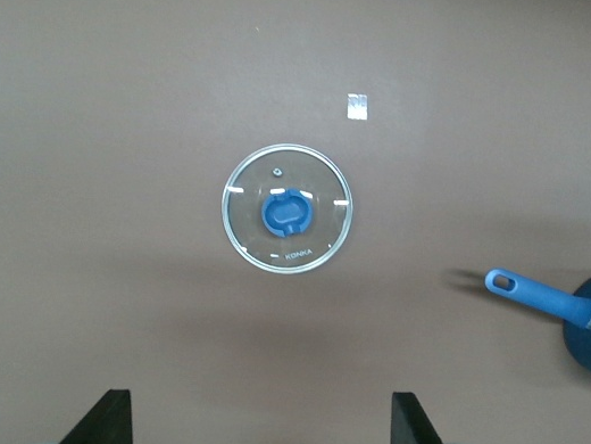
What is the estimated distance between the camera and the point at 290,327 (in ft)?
1.993

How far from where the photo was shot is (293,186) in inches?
23.00

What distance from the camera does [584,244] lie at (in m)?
0.607

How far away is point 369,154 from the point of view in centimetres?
58.3

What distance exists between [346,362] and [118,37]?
52.5cm

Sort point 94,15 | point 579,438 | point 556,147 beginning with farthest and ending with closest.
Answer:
point 579,438
point 556,147
point 94,15

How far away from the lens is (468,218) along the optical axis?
0.598 m

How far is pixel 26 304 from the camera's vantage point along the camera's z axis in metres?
0.591

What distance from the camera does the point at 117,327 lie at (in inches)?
23.59

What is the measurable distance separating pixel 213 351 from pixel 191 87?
355 millimetres

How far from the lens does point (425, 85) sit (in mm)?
575

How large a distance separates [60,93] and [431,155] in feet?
1.595

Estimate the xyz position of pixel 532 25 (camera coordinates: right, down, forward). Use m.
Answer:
(0.304, -0.252, 0.571)

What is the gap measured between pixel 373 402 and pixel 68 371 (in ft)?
1.420

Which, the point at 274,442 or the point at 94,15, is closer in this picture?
the point at 94,15

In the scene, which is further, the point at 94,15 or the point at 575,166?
the point at 575,166

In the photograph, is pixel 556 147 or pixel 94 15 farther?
pixel 556 147

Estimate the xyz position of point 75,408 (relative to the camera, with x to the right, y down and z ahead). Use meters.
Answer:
(-0.313, 0.264, 0.611)

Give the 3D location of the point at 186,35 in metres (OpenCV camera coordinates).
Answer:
(-0.137, -0.234, 0.558)

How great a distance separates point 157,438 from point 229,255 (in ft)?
0.951

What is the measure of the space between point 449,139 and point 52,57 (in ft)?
1.707

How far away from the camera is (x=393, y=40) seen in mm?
567

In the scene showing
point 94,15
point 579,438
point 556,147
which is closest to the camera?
point 94,15
